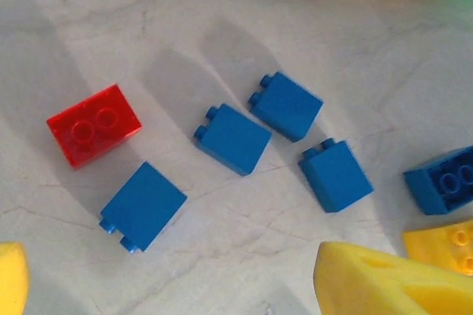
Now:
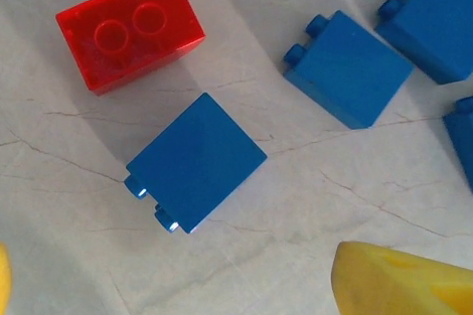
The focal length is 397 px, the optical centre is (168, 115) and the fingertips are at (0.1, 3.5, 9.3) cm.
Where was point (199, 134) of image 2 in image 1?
[145, 188]
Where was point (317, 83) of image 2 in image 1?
[216, 148]
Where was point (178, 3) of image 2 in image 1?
[124, 107]
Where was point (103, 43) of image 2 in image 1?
[77, 136]
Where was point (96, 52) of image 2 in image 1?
[73, 142]
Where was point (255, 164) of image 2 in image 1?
[182, 204]
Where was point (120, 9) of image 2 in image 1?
[87, 113]
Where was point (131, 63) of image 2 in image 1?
[96, 147]
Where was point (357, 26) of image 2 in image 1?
[235, 112]
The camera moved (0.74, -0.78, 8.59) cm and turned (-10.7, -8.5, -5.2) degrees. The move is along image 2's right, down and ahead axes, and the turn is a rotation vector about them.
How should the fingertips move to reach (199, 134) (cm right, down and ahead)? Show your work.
In image 1: (145, 188)
Lens distortion: small
Corrected for the turn = (145, 188) rotated by (10.7, 8.5, 5.2) degrees = (201, 113)
Parallax in y = 113 - 134 = -21 px
Pixels from centre = 113 - 115 = -2 px
Depth = (focal length * move down - pixels from centre * move ahead) / parallax = (397 * (-0.78) - (-2) * 8.59) / (-21) = (-309.66 - (-17.18)) / (-21) = -292.48 / (-21) = 13.9 cm
Right of the camera = (x - centre x) * depth / focal length = (199 - 168) * 13.9 / 397 = 1.1 cm
Down from the camera = (y - centre y) * depth / focal length = (134 - 115) * 13.9 / 397 = 0.7 cm
From the fingertips = (right, down, depth) - fingertips = (1.1, 0.7, 13.9) - (0.1, 3.5, 9.3) = (1.0, -2.8, 4.6) cm
Would the fingertips close on that exact spot? no
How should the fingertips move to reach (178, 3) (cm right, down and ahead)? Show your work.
In image 1: (124, 107)
Lens distortion: small
Corrected for the turn = (124, 107) rotated by (10.7, 8.5, 5.2) degrees = (187, 31)
Parallax in y = 31 - 3 = 28 px
Pixels from centre = 31 - 115 = -84 px
Depth = (focal length * move down - pixels from centre * move ahead) / parallax = (397 * (-0.78) - (-84) * 8.59) / 28 = (-309.66 - (-721.56)) / 28 = 411.9 / 28 = 14.7 cm
Right of the camera = (x - centre x) * depth / focal length = (178 - 168) * 14.7 / 397 = 0.4 cm
Down from the camera = (y - centre y) * depth / focal length = (3 - 115) * 14.7 / 397 = -4.1 cm
From the fingertips = (right, down, depth) - fingertips = (0.4, -4.1, 14.7) - (0.1, 3.5, 9.3) = (0.3, -7.6, 5.4) cm
Would the fingertips close on that exact spot? no
